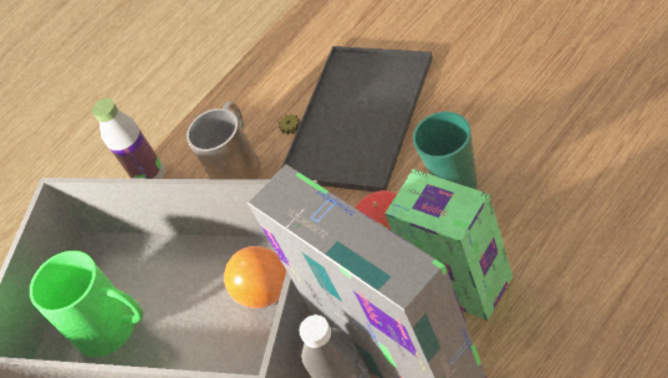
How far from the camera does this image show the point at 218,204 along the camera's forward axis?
4.511 feet

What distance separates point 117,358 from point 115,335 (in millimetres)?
31

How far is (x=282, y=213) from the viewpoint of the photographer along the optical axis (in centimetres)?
106.4

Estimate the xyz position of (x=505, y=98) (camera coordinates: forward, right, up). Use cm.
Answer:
(144.6, 22.8, 12.0)

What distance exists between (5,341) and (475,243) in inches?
23.43

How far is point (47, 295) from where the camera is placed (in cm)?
135.7

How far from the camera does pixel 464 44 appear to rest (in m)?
1.52

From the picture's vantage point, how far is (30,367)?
1.26 metres

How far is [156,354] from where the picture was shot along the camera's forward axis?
135.8cm

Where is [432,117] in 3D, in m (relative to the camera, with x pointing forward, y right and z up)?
(1.326, 0.119, 0.087)

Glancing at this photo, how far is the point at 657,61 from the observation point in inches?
55.61

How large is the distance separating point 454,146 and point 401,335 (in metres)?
0.39

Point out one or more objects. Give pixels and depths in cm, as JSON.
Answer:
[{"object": "mug", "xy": [230, 153], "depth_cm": 142.3}, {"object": "bottle", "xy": [338, 371], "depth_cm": 114.2}, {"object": "box", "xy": [454, 236], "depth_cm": 113.5}, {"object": "tray", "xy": [358, 117], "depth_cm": 149.4}]

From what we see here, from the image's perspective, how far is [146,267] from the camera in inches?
56.80
